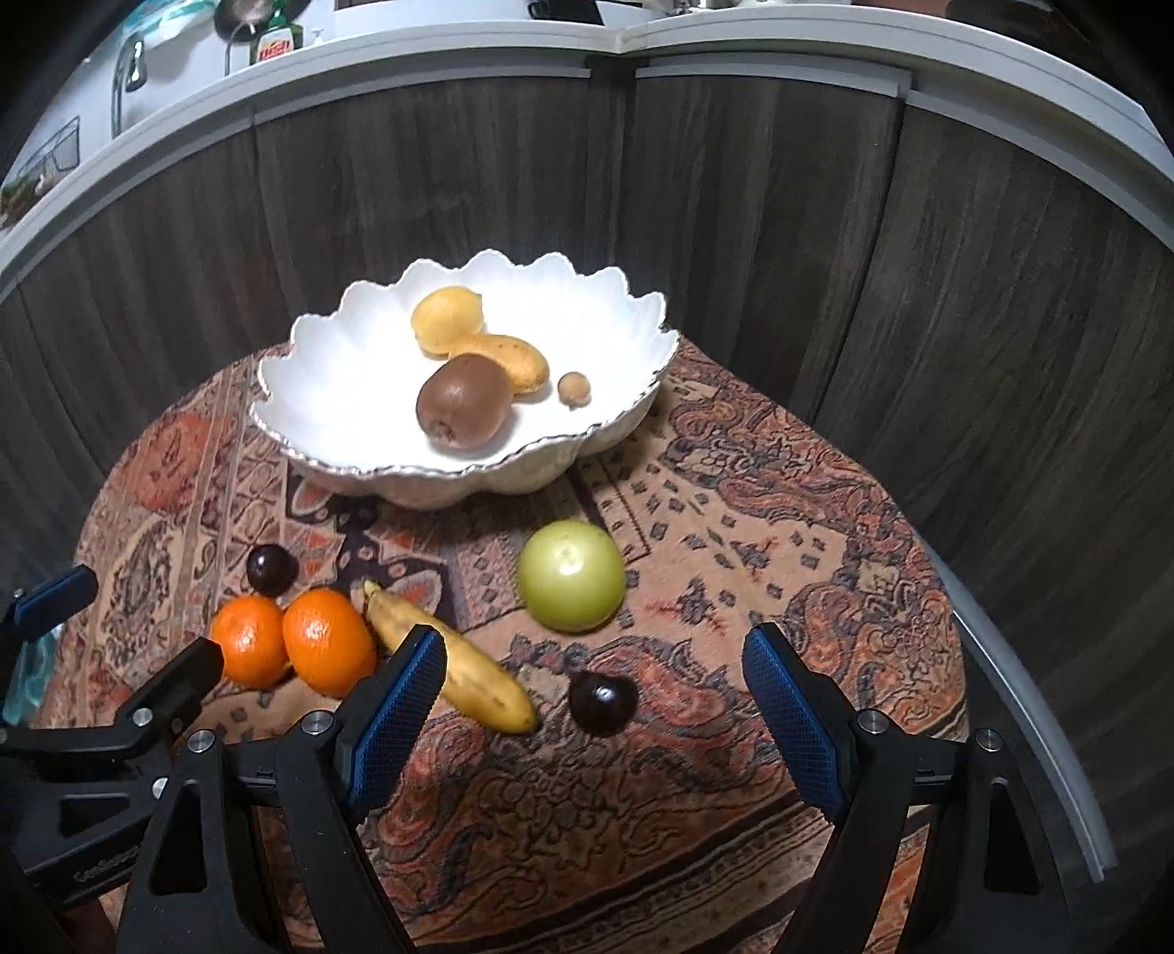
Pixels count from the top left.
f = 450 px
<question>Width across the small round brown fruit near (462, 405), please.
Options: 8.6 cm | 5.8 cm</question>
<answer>5.8 cm</answer>
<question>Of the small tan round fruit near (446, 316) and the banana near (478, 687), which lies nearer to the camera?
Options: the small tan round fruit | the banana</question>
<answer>the banana</answer>
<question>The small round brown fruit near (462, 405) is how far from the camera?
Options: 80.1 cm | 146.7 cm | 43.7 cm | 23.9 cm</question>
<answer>23.9 cm</answer>
